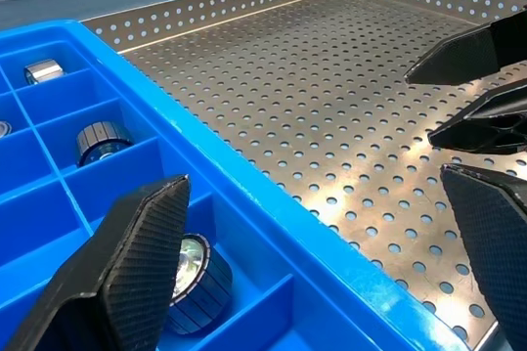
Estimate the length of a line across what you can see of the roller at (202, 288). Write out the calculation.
Actual size ≈ 3.5 cm
Endpoints: (194, 333), (211, 245)
Size in pixels = √((211 − 194)² + (333 − 245)²) = 90 px
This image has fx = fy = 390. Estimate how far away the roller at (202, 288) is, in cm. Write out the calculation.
Depth = focal length × actual size / size in pixels = 390 × 3.5 / 90 = 15.2 cm
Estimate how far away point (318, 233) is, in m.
0.135
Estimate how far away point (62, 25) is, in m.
0.302
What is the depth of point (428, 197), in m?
0.232
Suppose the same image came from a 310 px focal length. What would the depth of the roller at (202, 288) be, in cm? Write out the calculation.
Depth = focal length × actual size / size in pixels = 310 × 3.5 / 90 = 12.1 cm
